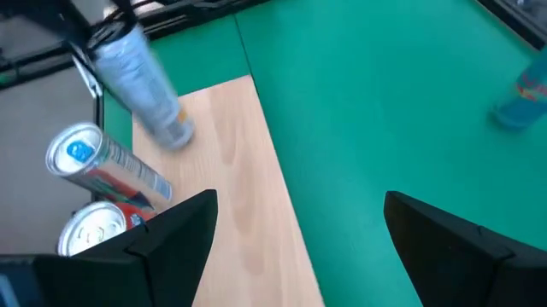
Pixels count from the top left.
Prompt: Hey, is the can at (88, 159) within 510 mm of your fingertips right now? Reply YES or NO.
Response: YES

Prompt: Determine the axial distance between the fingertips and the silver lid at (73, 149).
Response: About 13.4 cm, forward only.

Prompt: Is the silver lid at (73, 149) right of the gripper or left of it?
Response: Going by the photo, left.

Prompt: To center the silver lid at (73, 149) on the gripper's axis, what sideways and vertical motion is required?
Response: The gripper should go 18.9 cm left and 2.5 cm down.

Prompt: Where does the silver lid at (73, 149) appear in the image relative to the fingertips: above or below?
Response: The silver lid at (73, 149) appears above the fingertips in the image.

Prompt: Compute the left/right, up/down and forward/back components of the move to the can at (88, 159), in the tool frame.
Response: In the end effector's frame, the offset from the fingertips to the can at (88, 159) is 17.4 cm left, 3.2 cm down and 12.8 cm forward.

